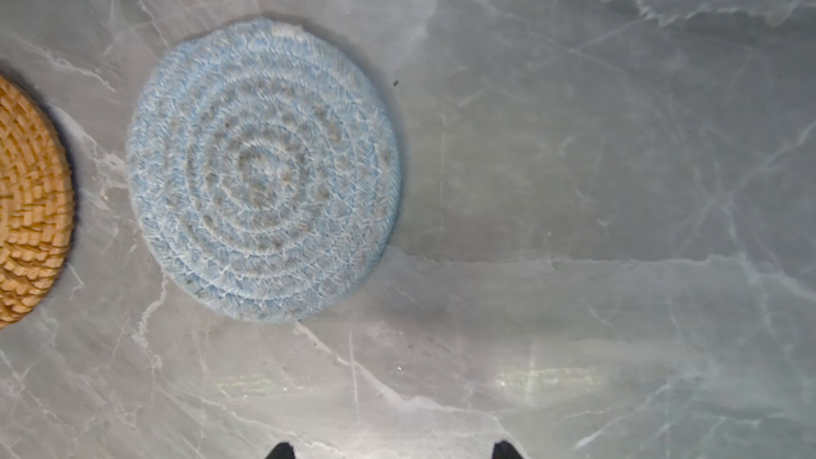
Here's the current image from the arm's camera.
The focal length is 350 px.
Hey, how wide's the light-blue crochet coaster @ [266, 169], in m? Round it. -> 0.10
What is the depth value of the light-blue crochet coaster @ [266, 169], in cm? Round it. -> 13
